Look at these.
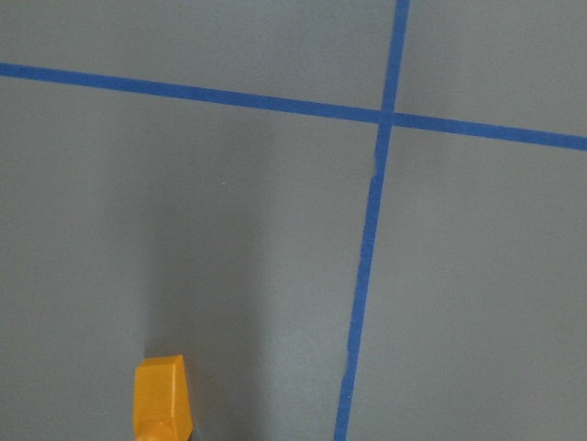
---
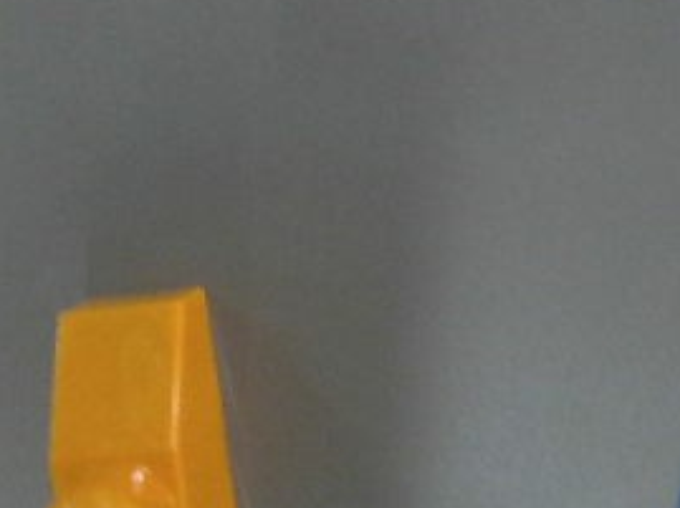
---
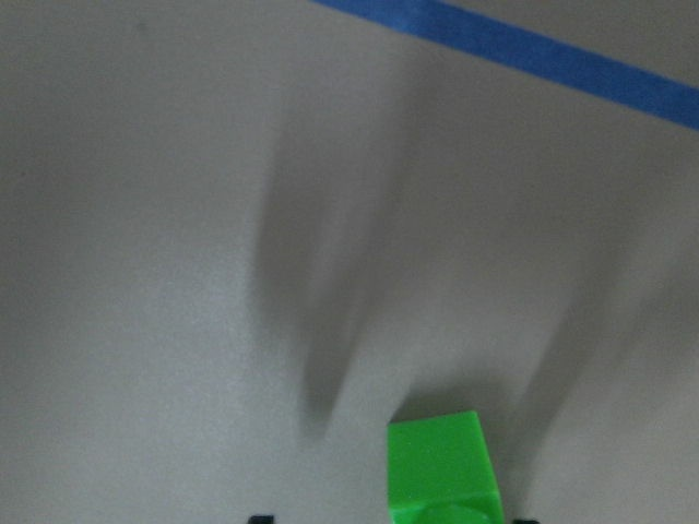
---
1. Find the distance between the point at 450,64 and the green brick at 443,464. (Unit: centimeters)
Around 11.8 centimetres
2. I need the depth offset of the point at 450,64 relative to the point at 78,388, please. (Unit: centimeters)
Around -3.8 centimetres
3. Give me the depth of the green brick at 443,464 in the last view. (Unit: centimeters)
Around 15.5 centimetres
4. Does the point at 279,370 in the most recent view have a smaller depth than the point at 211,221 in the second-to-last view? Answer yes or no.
Yes
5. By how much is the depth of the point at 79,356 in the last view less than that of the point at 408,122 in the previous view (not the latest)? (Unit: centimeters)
11.6 centimetres
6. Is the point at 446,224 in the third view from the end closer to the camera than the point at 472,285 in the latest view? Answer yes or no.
No
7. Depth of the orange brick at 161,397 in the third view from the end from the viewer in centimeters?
Around 31.1 centimetres
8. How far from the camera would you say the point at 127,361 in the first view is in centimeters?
Around 34.1 centimetres
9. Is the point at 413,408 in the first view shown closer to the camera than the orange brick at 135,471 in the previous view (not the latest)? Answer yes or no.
No
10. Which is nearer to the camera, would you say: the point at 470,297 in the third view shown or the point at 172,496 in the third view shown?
The point at 470,297 in the third view shown
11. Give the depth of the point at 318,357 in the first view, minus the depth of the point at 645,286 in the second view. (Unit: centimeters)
4.9 centimetres
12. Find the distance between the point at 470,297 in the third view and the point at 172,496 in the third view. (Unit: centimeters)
Around 13.5 centimetres
